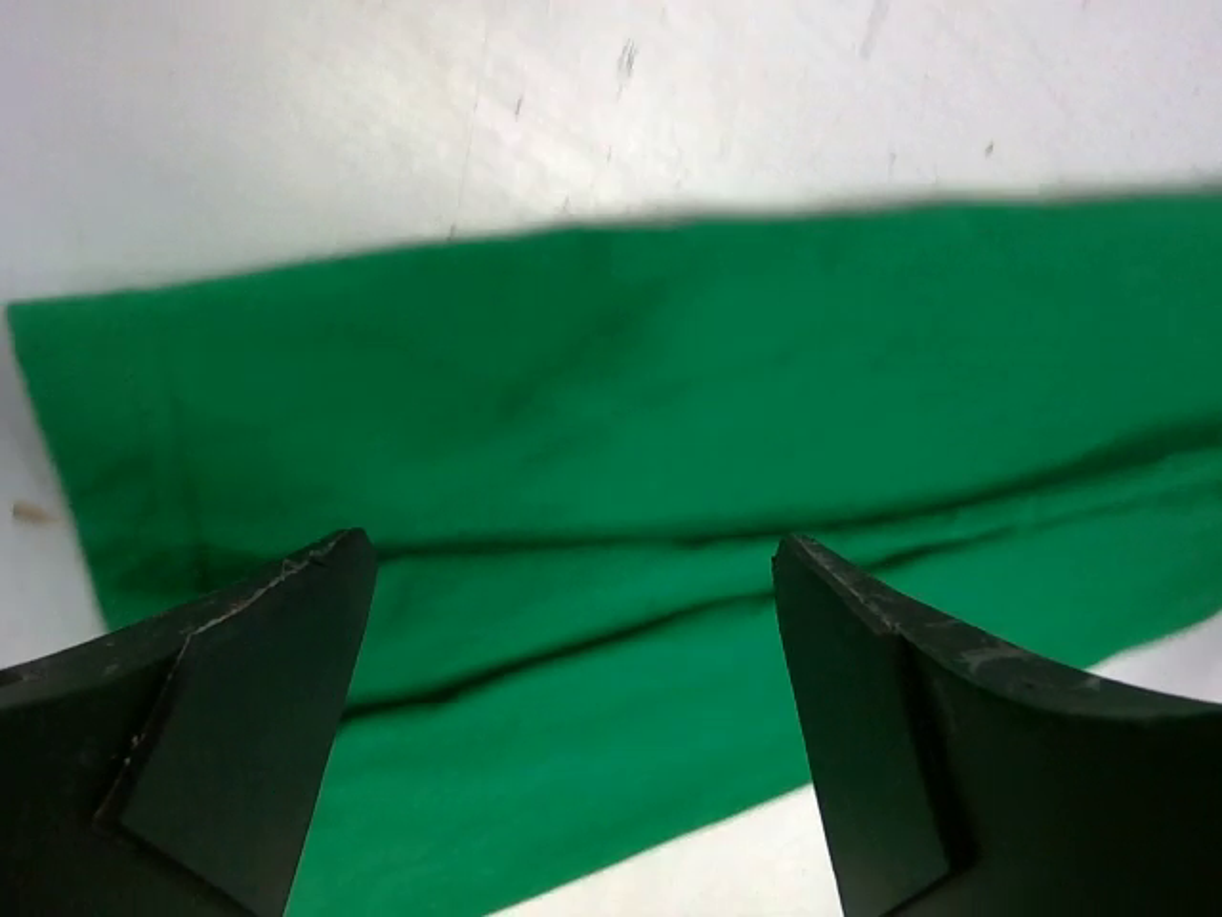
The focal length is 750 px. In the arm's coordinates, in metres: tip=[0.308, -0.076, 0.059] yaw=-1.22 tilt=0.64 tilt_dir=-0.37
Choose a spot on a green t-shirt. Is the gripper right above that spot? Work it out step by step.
Green t-shirt: at (631, 421)
Going straight down, the gripper lands at: (499, 469)
Offset right in the picture ≈ 0.035 m
Offset up in the picture ≈ 0.006 m
Picture right, in the arm's axes = (cos(yaw), sin(yaw)) = (cos(-1.22), sin(-1.22)) = (0.344, -0.939)
Picture up, in the arm's axes = (-sin(yaw), cos(yaw)) = (0.939, 0.344)
Move = offset right × picture right + offset up × picture up = 0.035 × (0.344, -0.939) + 0.006 × (0.939, 0.344) = (0.018, -0.031) m
Target = tip + move = (0.308, -0.076) + (0.018, -0.031) = (0.326, -0.107) m
Distance to move = √(0.018² + (-0.031)²) = 0.036 m
Lined up (within 0.02 m)? 0.036 ≥ 0.02, so no
